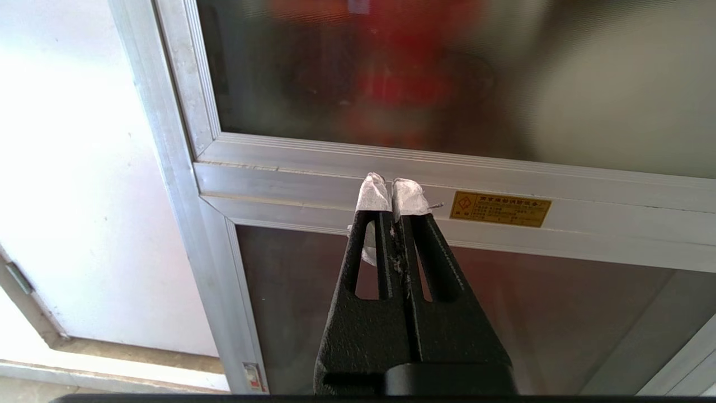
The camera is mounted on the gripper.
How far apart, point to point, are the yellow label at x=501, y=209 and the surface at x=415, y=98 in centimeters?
14.0 centimeters
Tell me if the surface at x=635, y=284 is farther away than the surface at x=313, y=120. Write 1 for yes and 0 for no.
1
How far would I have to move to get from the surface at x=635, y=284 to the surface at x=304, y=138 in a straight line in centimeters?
39.4 centimeters
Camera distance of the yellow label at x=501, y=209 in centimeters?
35.3 centimeters
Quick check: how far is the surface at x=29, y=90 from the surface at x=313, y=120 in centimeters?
55.9 centimeters
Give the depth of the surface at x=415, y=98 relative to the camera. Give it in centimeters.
31.3 centimeters
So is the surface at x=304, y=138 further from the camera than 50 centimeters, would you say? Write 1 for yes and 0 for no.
0
